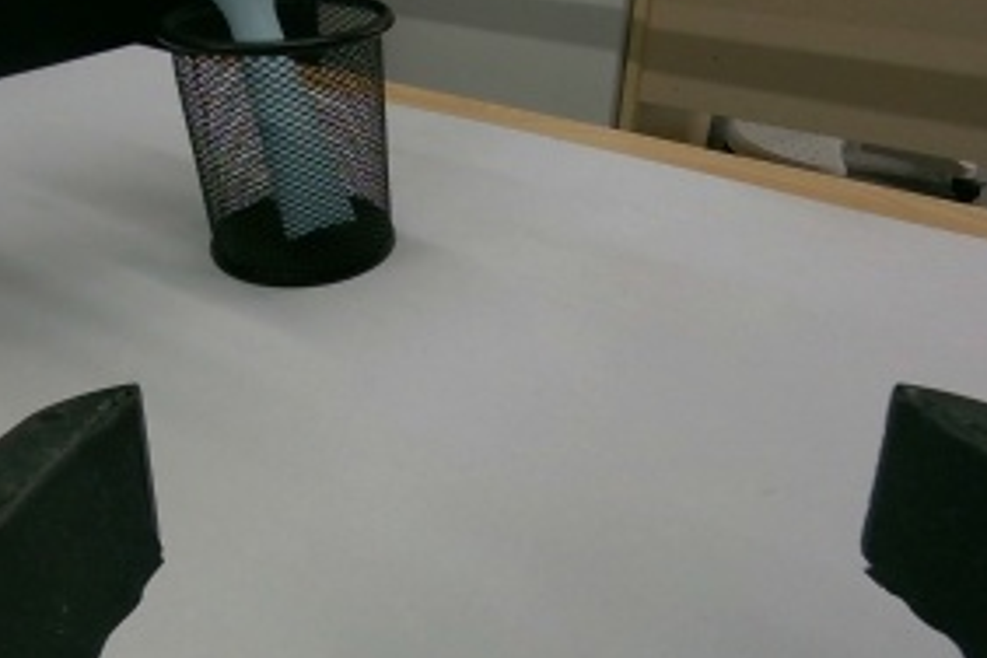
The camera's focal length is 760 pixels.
Q1. I'm curious how wide the cup is.
A1. Approximately 7.7 cm

